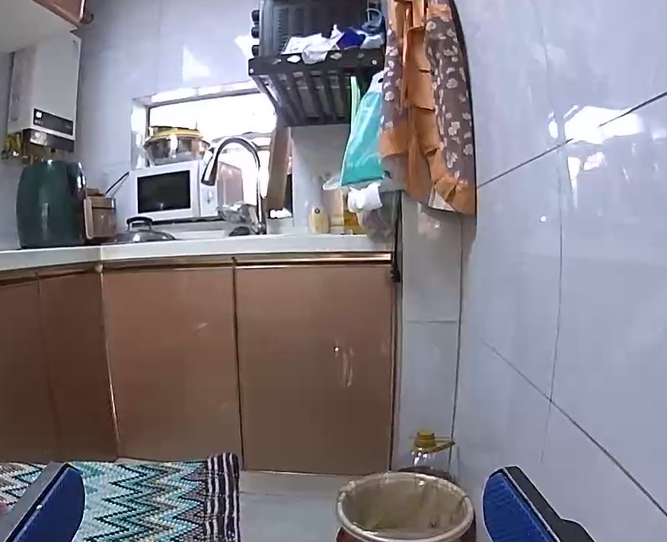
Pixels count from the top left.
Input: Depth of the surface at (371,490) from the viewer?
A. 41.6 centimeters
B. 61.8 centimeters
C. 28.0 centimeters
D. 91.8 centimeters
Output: D
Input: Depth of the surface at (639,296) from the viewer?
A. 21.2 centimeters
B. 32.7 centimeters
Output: B
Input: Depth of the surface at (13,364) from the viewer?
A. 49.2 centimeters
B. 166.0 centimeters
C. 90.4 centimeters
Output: C
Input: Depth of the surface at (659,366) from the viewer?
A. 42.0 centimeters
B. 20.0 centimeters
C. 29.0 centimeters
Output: C
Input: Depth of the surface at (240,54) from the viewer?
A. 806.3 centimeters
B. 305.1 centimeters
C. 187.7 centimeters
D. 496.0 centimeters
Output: C
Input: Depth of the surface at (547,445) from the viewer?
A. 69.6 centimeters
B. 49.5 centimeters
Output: B
